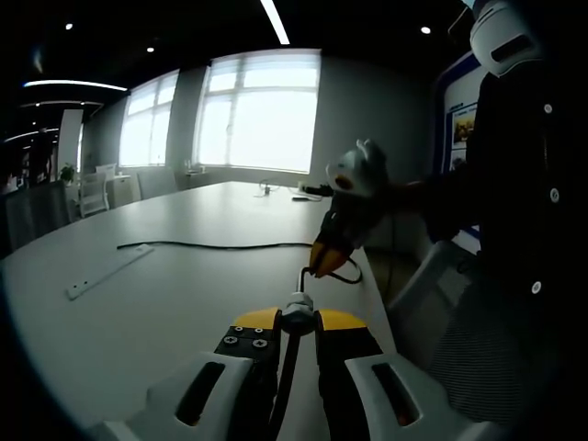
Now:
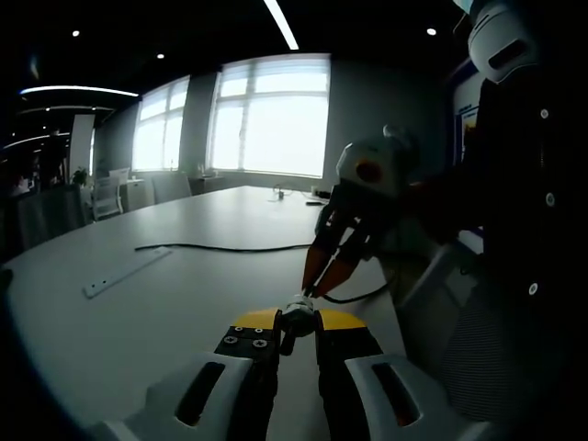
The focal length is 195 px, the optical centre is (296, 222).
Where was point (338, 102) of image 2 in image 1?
[327, 98]
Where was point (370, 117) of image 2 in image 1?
[359, 113]
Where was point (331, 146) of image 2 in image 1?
[319, 142]
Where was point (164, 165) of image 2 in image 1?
[151, 161]
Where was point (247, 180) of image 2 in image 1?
[233, 175]
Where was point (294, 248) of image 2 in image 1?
[282, 246]
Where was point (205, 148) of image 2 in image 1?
[192, 143]
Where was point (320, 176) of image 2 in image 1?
[307, 172]
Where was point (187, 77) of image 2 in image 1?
[176, 71]
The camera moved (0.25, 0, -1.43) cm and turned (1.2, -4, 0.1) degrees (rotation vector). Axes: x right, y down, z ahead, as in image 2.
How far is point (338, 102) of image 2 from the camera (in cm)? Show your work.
Match in image 1: (327, 98)
Lens distortion: too large to triangulate
Depth by eye ≈ 204.7 cm
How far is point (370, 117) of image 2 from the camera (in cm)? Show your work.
Match in image 1: (359, 113)
Lens distortion: too large to triangulate
Depth by eye ≈ 199.3 cm
